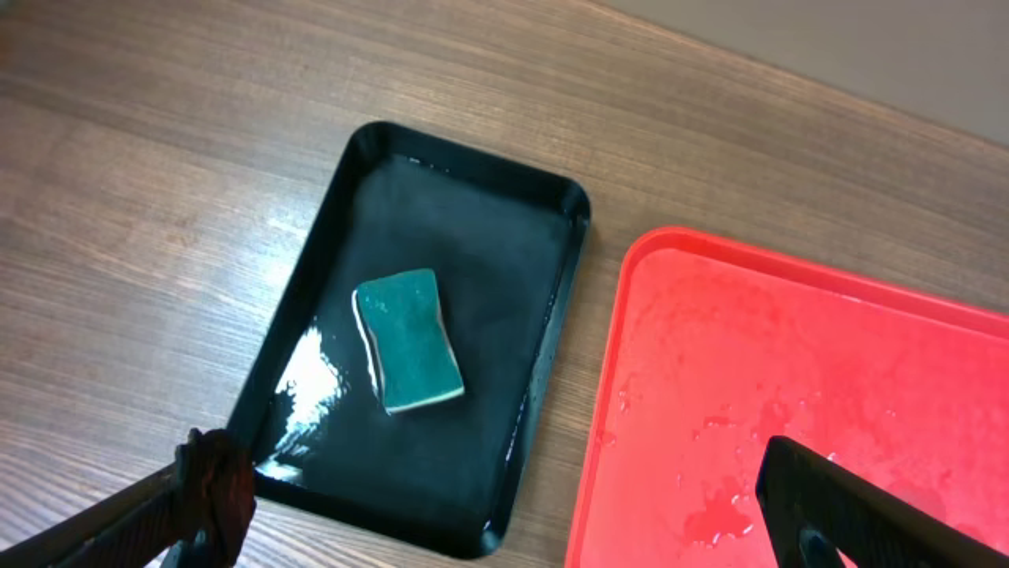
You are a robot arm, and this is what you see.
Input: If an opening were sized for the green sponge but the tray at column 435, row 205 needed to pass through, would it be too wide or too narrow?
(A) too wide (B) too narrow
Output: (B)
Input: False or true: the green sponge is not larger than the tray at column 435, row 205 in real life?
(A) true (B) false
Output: (A)
